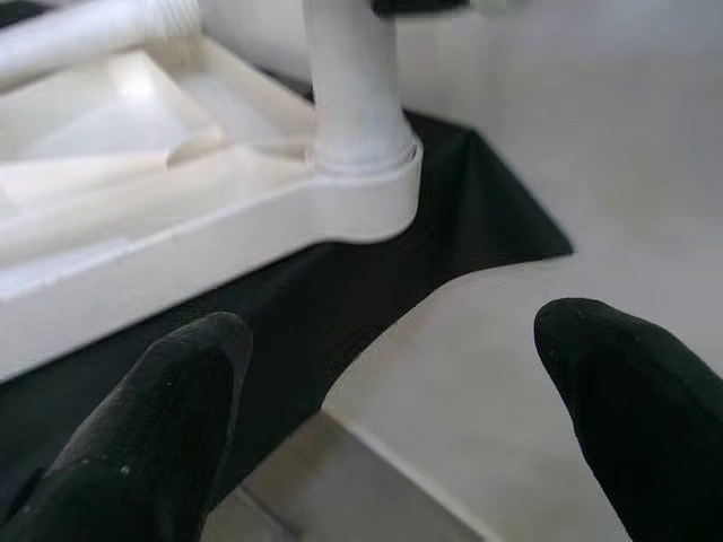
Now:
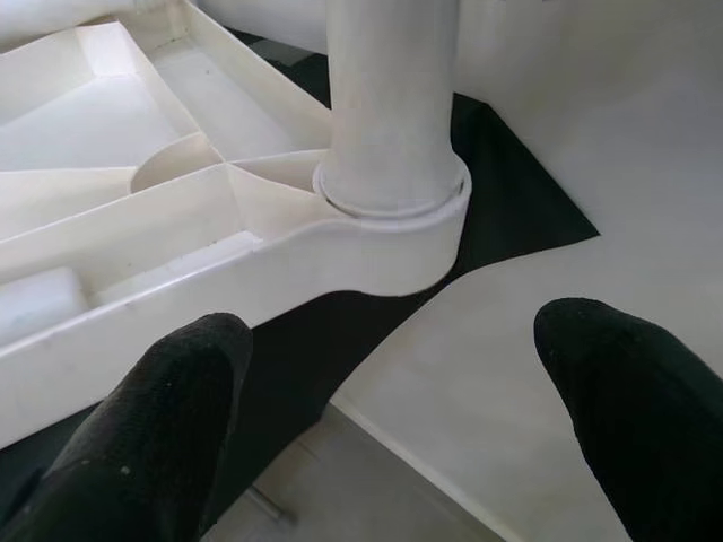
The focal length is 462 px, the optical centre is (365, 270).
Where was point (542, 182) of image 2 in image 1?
[524, 200]
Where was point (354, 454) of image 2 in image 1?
[360, 475]
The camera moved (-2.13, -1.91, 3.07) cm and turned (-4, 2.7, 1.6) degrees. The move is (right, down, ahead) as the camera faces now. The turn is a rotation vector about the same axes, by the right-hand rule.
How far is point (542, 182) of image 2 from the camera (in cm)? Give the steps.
Same point in image 1: (524, 200)
Lens distortion: small
Without the rotation = (524, 200) rotated by (4, -2.7, -1.6) degrees = (500, 164)
Shift in x = 500 - 542 = -42 px
Pixels from centre = 500 - 365 = 135 px
Depth = (focal length * move right - pixels from centre * move ahead) / shift = (462 * (-2.13) - 135 * 3.07) / (-42) = (-984.06 - 414.45) / (-42) = -1398.51 / (-42) = 33.3 cm
